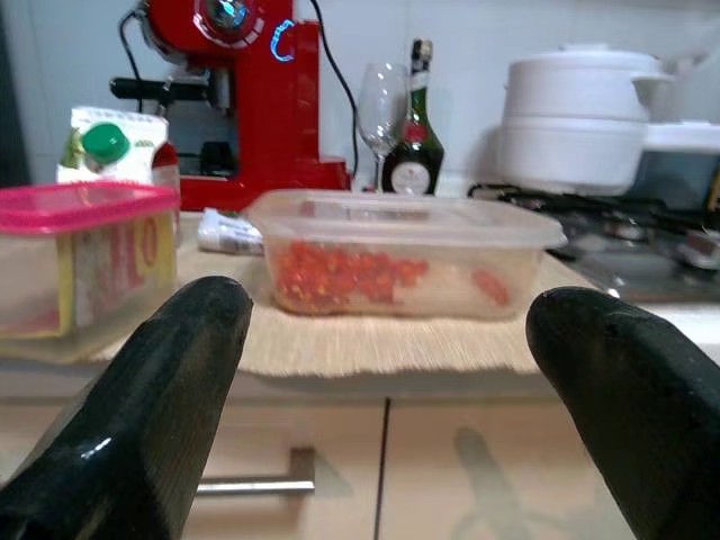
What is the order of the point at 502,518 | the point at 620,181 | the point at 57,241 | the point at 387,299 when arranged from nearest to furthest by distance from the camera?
the point at 57,241, the point at 387,299, the point at 502,518, the point at 620,181

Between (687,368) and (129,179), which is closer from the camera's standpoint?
(687,368)

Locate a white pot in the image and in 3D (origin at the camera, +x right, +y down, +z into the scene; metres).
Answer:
(579, 118), at (0.277, -0.182, 0.569)

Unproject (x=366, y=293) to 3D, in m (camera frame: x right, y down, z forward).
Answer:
(0.004, 0.017, 0.265)

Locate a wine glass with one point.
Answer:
[383,107]

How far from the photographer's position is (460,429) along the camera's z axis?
0.29 metres

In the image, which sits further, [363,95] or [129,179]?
[363,95]

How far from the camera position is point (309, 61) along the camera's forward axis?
56.5 centimetres

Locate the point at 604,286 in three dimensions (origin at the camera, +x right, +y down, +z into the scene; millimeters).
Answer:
(180, 17, 331)

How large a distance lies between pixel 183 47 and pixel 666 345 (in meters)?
0.58

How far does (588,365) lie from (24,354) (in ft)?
0.75

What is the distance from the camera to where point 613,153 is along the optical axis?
1.901ft

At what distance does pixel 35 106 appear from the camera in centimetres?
70.8

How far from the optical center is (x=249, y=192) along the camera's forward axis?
57.0cm

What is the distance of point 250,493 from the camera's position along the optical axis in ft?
0.85

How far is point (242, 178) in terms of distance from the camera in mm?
571

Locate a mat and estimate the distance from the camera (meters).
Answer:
(371, 338), 0.246 meters

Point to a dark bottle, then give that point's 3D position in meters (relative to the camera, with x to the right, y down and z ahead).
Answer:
[414,131], at (0.083, -0.196, 0.673)

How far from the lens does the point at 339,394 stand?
25.3 centimetres

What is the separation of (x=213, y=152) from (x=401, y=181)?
11.25 inches

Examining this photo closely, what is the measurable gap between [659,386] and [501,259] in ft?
0.66
